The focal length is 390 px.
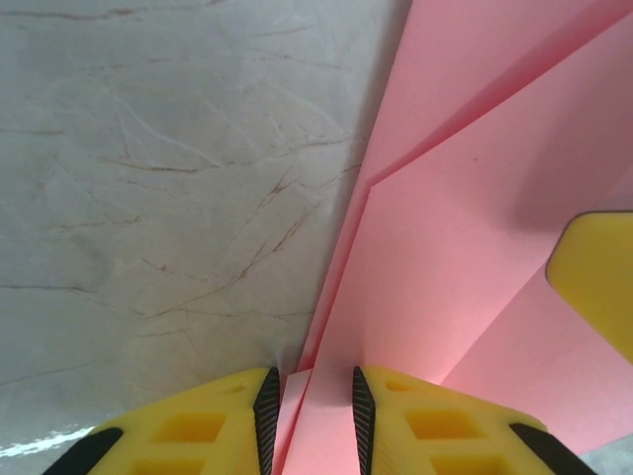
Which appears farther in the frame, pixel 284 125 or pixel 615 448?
pixel 615 448

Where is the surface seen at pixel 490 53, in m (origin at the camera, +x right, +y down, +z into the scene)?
(0.034, -0.035, 0.074)

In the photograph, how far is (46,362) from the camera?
71 millimetres

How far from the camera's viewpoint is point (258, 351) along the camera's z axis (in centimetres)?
8.8

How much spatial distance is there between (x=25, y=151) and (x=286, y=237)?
0.045m

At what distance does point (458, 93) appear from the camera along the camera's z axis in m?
0.075

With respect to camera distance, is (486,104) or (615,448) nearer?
(486,104)

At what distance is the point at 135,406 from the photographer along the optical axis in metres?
0.082

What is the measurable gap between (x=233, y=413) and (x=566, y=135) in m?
0.091

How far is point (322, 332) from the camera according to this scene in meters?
0.091

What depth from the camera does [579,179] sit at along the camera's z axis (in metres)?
0.093

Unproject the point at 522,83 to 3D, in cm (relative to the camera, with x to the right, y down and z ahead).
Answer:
(4.3, -3.1, 7.8)

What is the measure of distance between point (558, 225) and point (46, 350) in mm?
115

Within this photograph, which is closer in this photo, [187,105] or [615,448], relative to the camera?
[187,105]

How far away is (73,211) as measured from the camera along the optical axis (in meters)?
0.062

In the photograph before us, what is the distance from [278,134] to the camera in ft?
0.227

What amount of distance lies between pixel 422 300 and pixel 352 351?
0.069 ft
